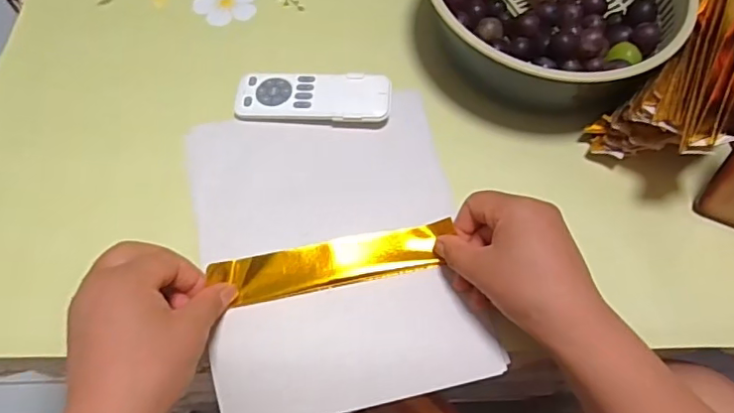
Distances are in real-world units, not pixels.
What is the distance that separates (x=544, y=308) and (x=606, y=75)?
0.181 metres

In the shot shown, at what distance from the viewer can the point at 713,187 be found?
40.4cm

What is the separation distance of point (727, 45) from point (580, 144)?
5.12 inches

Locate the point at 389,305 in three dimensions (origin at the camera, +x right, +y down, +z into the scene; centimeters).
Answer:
(1.8, 7.1, 40.5)

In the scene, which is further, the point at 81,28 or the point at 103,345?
the point at 81,28

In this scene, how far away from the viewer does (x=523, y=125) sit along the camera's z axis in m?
0.470

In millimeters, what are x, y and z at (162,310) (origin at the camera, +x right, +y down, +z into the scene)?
(-117, 60, 341)

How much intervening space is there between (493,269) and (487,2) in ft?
0.912

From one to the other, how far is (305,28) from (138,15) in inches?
5.93

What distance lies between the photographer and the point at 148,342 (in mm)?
326

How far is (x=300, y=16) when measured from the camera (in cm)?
52.7

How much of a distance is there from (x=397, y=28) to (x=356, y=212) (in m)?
0.190

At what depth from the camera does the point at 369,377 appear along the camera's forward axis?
0.400 metres

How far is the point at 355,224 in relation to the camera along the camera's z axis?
444mm

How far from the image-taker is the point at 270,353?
0.398 metres

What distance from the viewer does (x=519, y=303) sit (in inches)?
13.11

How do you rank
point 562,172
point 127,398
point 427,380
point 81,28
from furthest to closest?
1. point 81,28
2. point 562,172
3. point 427,380
4. point 127,398

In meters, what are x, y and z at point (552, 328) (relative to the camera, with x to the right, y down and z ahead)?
(0.111, 0.072, 0.323)

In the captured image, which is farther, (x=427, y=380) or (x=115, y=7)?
(x=115, y=7)

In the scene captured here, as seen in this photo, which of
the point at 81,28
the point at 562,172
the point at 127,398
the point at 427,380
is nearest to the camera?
the point at 127,398

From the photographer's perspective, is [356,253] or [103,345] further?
[356,253]

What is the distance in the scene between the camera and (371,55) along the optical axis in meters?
0.506

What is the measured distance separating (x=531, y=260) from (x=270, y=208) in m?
0.207
